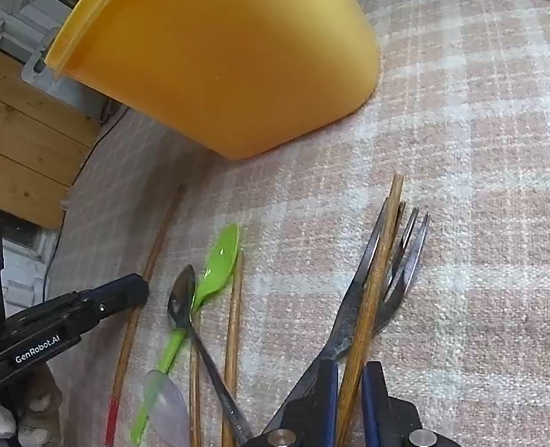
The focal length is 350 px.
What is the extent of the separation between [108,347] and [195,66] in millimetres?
244

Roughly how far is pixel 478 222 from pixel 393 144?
5.9 cm

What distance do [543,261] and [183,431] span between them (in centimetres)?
20.1

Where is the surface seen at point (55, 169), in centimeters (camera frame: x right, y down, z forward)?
(-43.7, -12.0, 59.5)

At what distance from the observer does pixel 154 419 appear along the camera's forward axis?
19.8 centimetres

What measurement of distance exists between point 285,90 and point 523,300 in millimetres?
140

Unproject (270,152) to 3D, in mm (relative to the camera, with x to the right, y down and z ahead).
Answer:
(-4, -44, 217)

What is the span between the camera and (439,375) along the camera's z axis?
10.5 centimetres

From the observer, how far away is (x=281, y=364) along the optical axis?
15.2cm

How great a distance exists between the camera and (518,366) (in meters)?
0.088

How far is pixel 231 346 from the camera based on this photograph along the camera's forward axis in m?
0.173

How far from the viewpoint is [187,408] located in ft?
0.598

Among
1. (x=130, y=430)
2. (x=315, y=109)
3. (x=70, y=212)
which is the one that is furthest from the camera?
(x=70, y=212)

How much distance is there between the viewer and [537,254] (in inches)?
3.84

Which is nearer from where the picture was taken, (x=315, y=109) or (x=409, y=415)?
(x=409, y=415)

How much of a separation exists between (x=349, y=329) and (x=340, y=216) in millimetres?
53

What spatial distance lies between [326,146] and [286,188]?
3.1 cm

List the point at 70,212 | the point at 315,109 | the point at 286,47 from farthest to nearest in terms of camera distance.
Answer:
the point at 70,212 → the point at 315,109 → the point at 286,47

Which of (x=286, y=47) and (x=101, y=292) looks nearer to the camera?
(x=286, y=47)

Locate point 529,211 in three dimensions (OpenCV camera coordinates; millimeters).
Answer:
(91, -8, 105)

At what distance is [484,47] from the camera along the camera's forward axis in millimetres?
146

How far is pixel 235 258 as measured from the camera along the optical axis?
0.190 metres

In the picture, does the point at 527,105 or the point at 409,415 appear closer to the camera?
the point at 409,415
